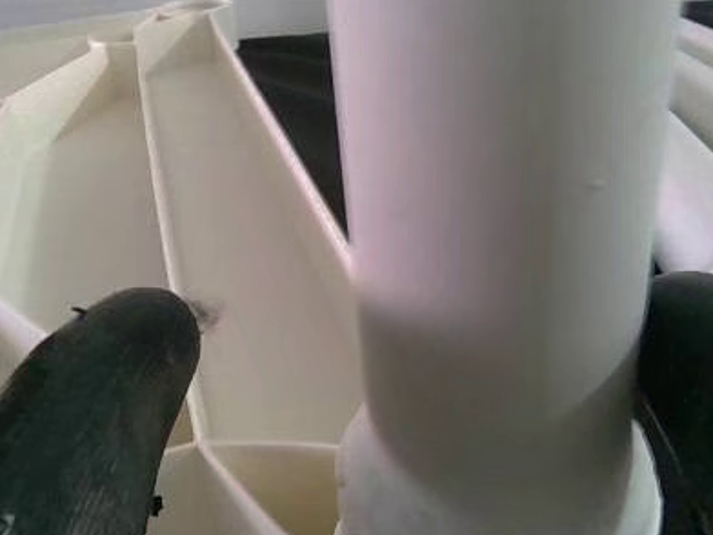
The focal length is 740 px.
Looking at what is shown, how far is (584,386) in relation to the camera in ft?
0.254

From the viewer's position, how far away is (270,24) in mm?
523

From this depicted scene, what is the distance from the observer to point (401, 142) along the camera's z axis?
2.55 inches

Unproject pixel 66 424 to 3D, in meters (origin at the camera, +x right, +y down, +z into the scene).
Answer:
(-0.026, 0.014, 0.068)

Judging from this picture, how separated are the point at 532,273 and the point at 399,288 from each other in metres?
0.013

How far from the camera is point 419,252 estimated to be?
69mm

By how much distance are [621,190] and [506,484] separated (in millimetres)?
34

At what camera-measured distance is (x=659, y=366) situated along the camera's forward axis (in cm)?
8.2

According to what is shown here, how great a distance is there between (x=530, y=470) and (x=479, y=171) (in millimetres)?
35

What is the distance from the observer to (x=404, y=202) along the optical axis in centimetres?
6.7

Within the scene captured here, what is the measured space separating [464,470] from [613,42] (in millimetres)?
45

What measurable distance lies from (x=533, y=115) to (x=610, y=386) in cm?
3.4

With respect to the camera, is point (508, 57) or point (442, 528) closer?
point (508, 57)

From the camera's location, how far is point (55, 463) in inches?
2.56

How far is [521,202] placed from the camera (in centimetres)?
6.5

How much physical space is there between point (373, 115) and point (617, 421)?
45 mm

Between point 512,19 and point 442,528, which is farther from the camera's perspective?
point 442,528

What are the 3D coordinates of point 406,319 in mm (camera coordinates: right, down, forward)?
(5, 5, 74)

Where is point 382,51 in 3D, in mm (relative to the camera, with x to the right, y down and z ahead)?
(2, -18, 62)

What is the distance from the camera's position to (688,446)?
76 millimetres
